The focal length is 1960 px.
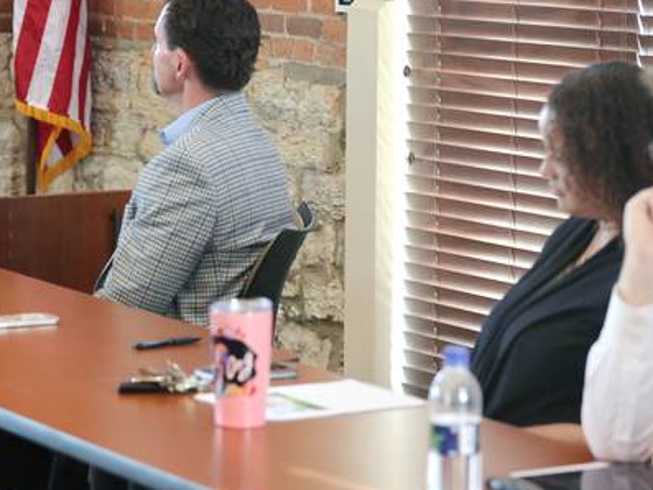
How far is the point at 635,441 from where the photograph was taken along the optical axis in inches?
108

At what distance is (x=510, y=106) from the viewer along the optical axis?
202 inches

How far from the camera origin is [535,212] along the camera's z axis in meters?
5.08

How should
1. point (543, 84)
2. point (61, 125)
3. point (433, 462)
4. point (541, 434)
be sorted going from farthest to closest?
point (61, 125) → point (543, 84) → point (541, 434) → point (433, 462)

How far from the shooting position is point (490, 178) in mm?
5215

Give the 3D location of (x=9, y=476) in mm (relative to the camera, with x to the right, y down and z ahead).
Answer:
(-680, 495, 4215)

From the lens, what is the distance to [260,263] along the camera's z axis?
13.0 feet

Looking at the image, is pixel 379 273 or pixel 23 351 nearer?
pixel 23 351

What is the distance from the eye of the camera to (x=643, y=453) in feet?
9.07

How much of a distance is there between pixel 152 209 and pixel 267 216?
249 mm

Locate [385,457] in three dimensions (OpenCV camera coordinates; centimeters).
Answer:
(8, 29, 271)

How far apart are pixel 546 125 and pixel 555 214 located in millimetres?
1856

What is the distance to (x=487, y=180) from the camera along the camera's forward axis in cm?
523

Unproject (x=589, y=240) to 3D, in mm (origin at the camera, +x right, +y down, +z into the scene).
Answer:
(441, -7, 3279)

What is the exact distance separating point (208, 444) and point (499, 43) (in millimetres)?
2616

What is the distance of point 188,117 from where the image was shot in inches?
165

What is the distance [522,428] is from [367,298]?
2424 millimetres

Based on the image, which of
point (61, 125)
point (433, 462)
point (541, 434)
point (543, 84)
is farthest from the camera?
point (61, 125)

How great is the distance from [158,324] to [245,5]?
918 mm

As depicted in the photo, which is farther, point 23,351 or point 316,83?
point 316,83

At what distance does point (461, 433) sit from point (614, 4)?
99.5 inches

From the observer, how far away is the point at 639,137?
10.3 ft

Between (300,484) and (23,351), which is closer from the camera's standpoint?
(300,484)
